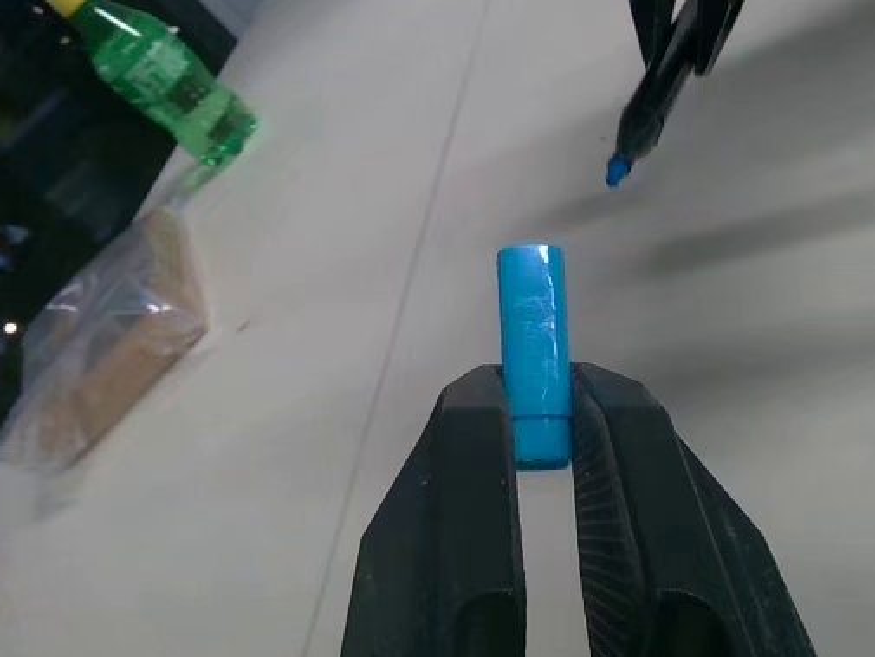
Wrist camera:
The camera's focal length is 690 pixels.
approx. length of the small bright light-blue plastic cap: 33 millimeters
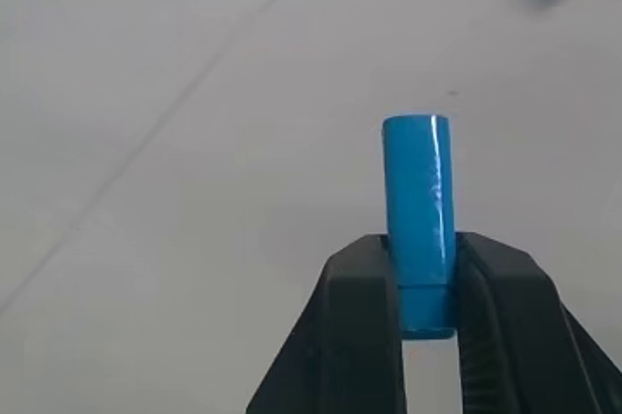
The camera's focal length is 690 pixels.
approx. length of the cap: 32 millimeters
